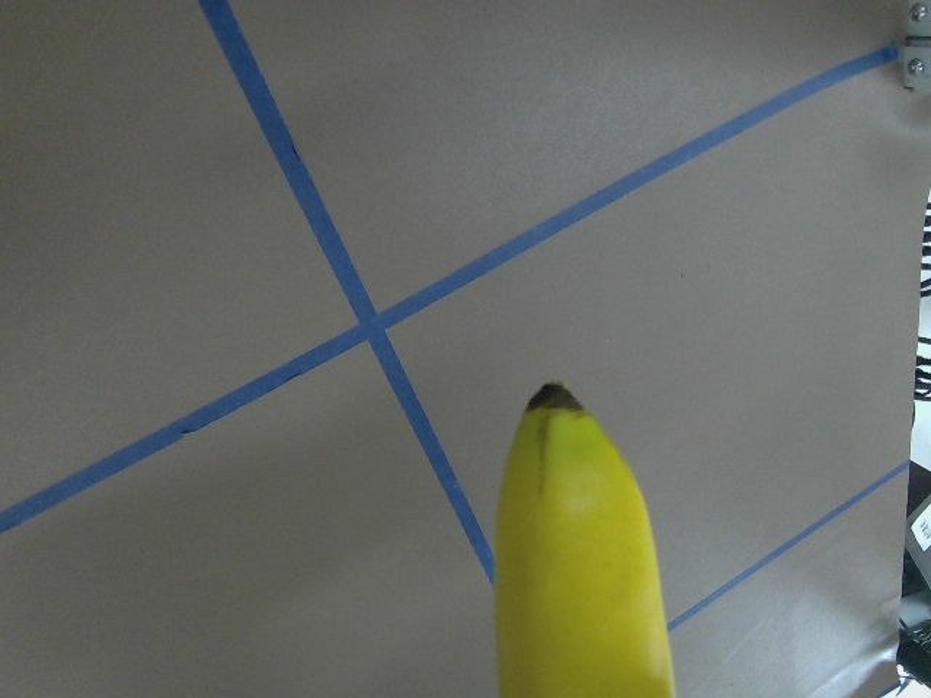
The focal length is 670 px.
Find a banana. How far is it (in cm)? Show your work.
Pixel: (579, 617)
Endpoints: (496, 546), (651, 538)
Apparent size = sqrt((651 - 496)^2 + (546 - 538)^2) = 155 px
True size: about 3.4 cm
Distance from the camera = focal length * true size / apparent size = 670 * 3.4 / 155 = 14.7 cm
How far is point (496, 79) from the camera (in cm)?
31.7
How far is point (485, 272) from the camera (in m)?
0.358
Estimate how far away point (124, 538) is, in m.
0.334
